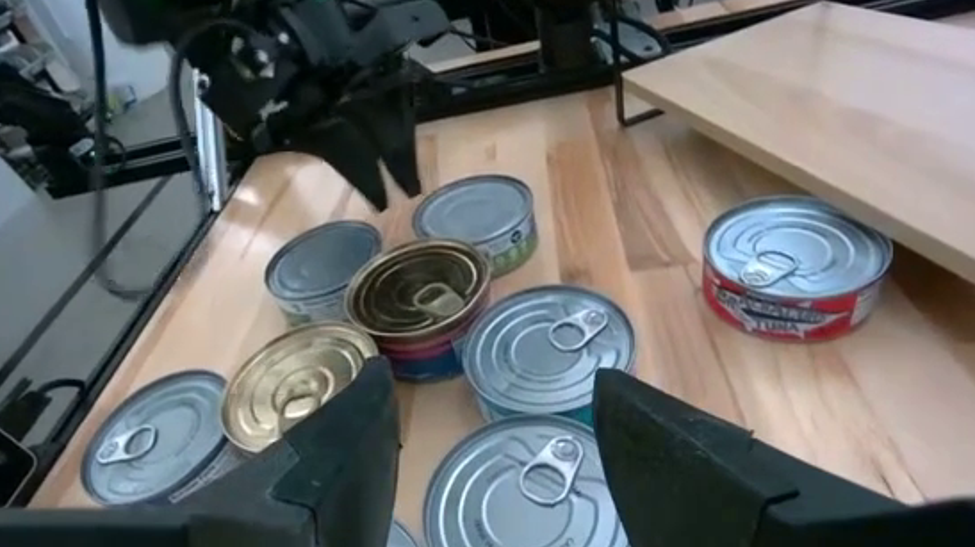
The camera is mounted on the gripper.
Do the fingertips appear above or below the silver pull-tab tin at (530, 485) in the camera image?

Above.

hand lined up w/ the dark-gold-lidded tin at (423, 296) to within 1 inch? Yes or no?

No.

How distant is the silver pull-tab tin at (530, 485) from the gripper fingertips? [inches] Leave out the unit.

5.6

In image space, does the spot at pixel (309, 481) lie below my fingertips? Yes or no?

Yes.

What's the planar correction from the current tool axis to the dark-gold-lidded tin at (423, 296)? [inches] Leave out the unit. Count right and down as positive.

(-0.9, 2.4)

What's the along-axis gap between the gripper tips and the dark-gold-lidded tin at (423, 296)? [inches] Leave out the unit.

8.3

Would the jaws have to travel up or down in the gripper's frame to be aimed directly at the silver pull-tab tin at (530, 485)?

down

